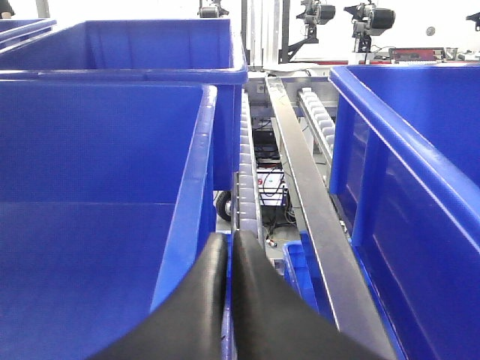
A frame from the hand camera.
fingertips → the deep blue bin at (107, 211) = 14.8 inches.
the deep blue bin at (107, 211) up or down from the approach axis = Down.
